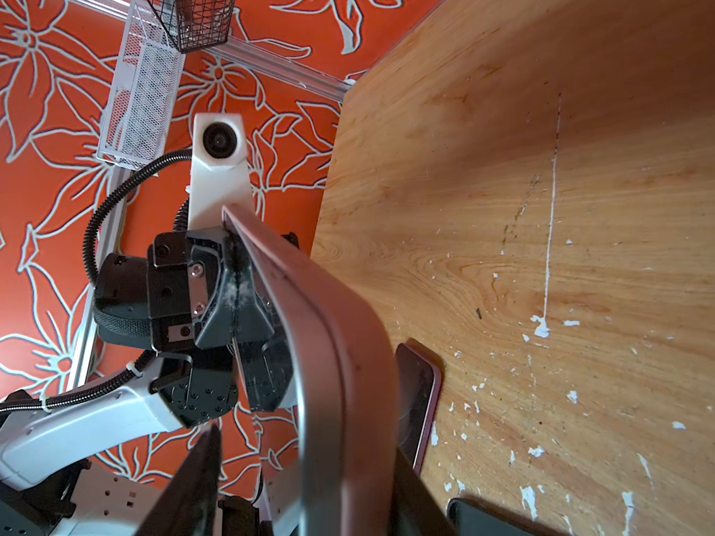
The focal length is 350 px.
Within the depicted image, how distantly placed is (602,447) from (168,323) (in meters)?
0.264

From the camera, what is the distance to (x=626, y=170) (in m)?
0.252

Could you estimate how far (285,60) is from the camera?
0.740 m

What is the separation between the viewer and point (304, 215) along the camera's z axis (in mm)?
823

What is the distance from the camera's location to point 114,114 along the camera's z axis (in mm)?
501

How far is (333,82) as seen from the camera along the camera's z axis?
2.604 ft

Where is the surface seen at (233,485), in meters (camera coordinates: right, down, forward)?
(-0.291, 0.471, 0.802)

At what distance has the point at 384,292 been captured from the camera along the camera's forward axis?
47.9 centimetres

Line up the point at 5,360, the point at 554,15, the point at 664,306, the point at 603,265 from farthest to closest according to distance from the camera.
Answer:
the point at 5,360
the point at 554,15
the point at 603,265
the point at 664,306

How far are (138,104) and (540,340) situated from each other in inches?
25.44

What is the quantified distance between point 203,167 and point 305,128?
2.109 feet

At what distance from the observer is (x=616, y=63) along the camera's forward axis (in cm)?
27.0

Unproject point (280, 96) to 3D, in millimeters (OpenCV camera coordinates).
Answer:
(-179, -373, 772)

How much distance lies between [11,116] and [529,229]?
866 mm

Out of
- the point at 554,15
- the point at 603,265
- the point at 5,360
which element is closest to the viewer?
the point at 603,265

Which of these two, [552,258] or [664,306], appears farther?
[552,258]

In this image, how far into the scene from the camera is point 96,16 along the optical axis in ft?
1.962

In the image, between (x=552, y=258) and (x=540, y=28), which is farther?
(x=540, y=28)

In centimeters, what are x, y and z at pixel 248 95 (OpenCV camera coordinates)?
(-24.6, -36.6, 74.2)

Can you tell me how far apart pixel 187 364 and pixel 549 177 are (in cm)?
32.4

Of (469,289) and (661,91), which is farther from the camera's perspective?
(469,289)

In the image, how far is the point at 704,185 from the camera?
0.218 metres

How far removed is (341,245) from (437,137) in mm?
262
